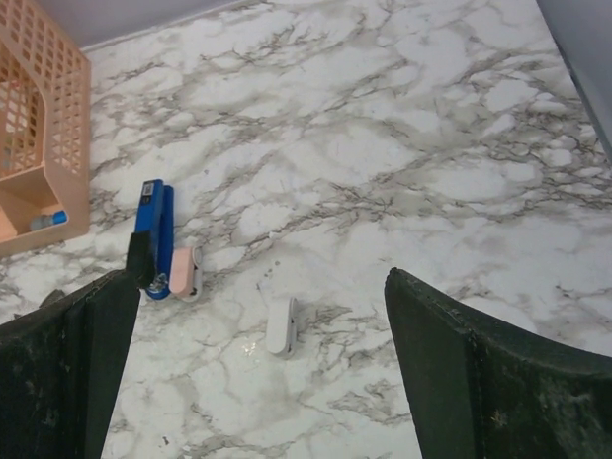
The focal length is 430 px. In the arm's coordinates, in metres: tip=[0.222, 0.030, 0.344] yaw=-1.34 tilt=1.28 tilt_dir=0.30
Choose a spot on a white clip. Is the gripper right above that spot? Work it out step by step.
White clip: at (282, 334)
Going straight down, the gripper lands at: (353, 362)
Offset right in the image ≈ -0.067 m
Offset up in the image ≈ 0.027 m
Image right, in the arm's axes = (cos(yaw), sin(yaw)) = (cos(-1.34), sin(-1.34)) = (0.229, -0.973)
Image up, in the arm's axes = (-sin(yaw), cos(yaw)) = (0.973, 0.229)
Move = offset right * image right + offset up * image up = -0.067 * (0.229, -0.973) + 0.027 * (0.973, 0.229) = (0.011, 0.071) m
New position = tip + move = (0.222, 0.030) + (0.011, 0.071) = (0.233, 0.101) m
Distance to move = sqrt(0.011^2 + 0.071^2) = 0.072 m
Lined up (within 0.02 m)? 0.072 >= 0.02, so no
